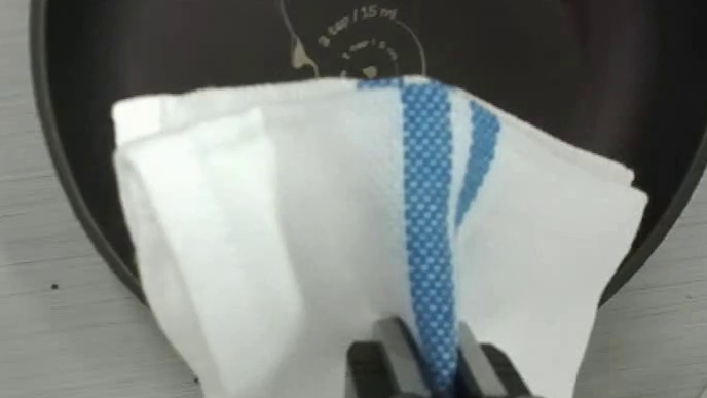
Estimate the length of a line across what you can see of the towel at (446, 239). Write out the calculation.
True size ~ 12.3 cm
Edge pixels: (141, 278), (641, 215)
Apparent size = sqrt((641 - 141)**2 + (278 - 215)**2) = 504 px
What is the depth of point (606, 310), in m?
0.43
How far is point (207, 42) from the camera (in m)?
0.36
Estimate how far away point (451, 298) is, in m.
0.15
